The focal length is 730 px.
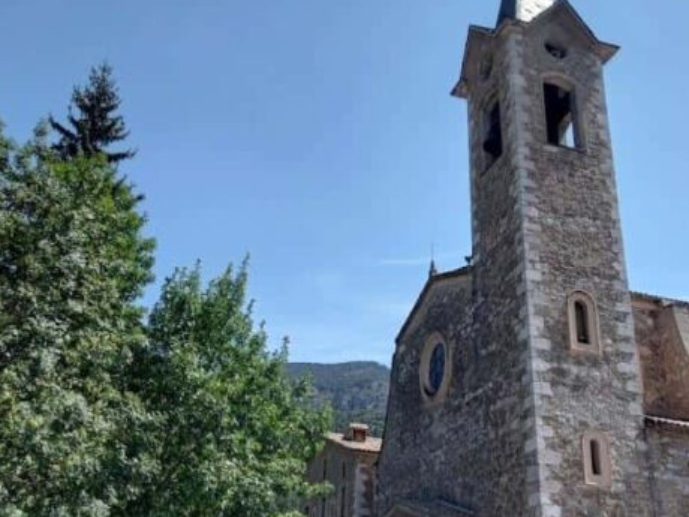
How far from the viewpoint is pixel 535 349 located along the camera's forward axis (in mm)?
19273

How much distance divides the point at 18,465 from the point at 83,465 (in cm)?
103

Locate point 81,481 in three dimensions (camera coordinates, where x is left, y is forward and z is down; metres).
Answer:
(4.56, 12.30, 3.88)

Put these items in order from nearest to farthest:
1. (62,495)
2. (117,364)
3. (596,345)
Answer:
(62,495) < (117,364) < (596,345)

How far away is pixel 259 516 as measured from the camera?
50.8 feet

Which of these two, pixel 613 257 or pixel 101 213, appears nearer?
pixel 101 213

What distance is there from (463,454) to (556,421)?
3794 millimetres

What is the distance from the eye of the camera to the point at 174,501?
14521 millimetres

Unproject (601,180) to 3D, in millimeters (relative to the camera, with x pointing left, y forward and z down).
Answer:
(-7952, 23201, -2362)

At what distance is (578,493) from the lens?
17622mm

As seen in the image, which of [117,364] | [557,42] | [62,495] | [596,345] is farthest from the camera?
[557,42]

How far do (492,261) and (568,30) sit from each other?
8876 millimetres

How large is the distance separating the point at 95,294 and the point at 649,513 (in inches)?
558

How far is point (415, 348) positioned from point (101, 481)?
15283 mm

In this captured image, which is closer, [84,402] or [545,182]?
[84,402]

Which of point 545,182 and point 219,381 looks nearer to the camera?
point 219,381

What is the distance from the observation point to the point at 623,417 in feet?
62.4

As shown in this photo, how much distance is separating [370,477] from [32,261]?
64.6ft

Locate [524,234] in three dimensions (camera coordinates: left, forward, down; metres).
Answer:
(-5.13, 21.13, -0.64)

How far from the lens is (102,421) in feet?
41.1

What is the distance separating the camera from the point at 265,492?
15.3 metres

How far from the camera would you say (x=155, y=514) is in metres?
14.2

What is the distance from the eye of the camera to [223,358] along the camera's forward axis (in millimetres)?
17101
